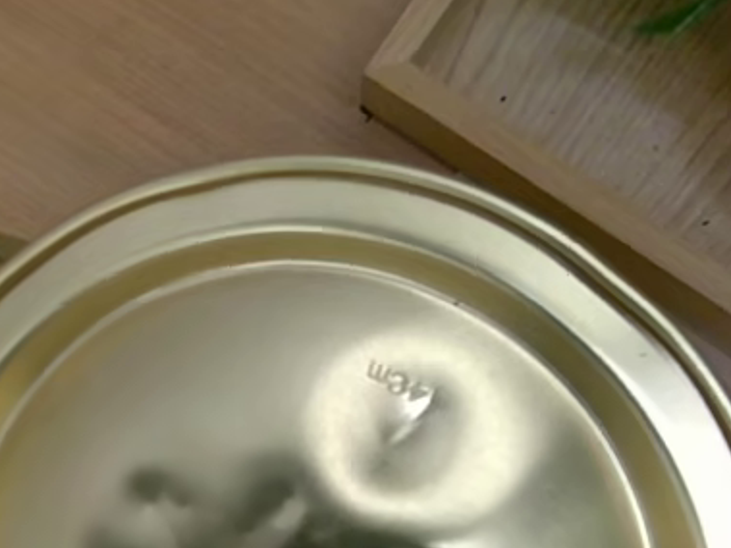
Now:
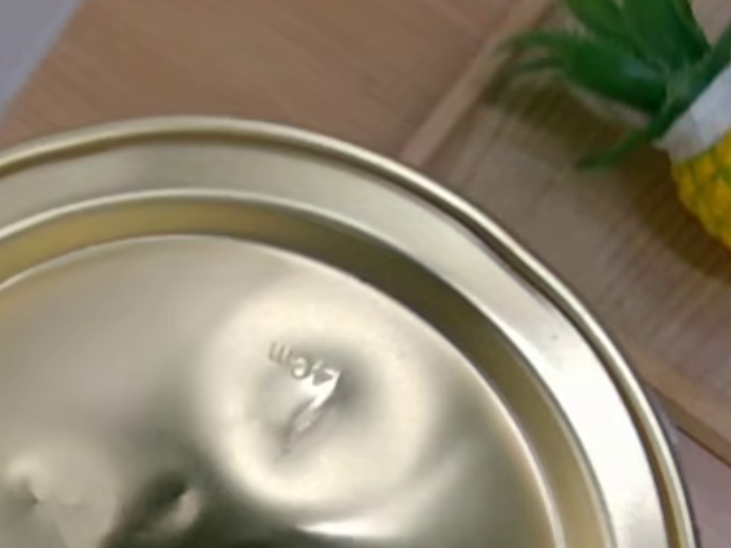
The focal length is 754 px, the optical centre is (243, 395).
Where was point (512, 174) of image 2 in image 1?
[548, 50]
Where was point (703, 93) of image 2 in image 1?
out of view
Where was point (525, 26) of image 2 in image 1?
out of view
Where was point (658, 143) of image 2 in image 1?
out of view
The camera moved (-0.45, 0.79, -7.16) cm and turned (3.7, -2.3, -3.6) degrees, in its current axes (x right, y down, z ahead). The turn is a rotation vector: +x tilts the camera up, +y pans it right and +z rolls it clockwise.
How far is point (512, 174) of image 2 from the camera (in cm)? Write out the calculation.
In image 1: (548, 50)
Lens distortion: small
Without the rotation = (548, 50) rotated by (-3.7, 2.3, 3.6) degrees = (595, 122)
Parallax in x = 595 - 512 = 83 px
Pixels from centre = 595 - 243 = 352 px
Depth = (focal length × move right - pixels from centre × move ahead) / parallax = (754 × (-0.45) - 352 × (-7.16)) / 83 = (-339.3 - (-2520.32)) / 83 = 2181.02 / 83 = 26.3 cm
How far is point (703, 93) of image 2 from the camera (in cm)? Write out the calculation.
In image 1: out of view, so can't triangulate
Depth ≈ 20.6 cm
